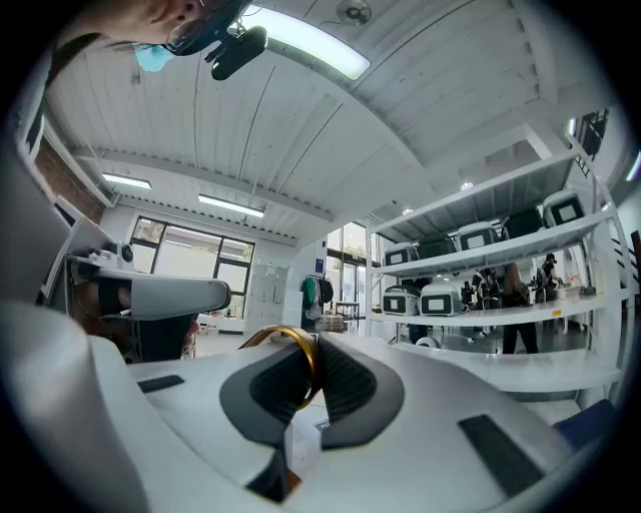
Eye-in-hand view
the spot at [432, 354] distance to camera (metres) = 0.98
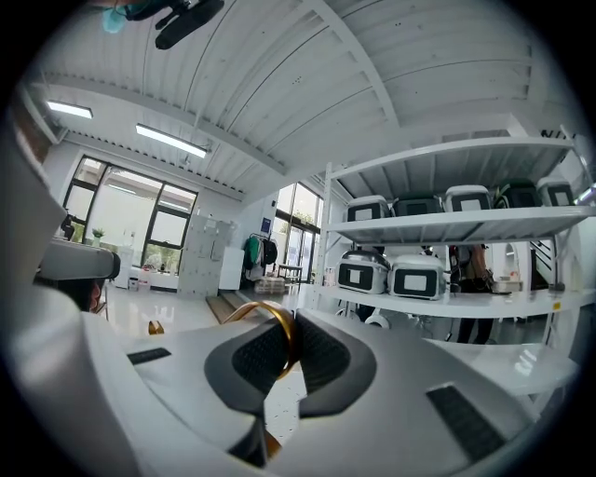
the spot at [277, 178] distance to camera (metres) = 2.59
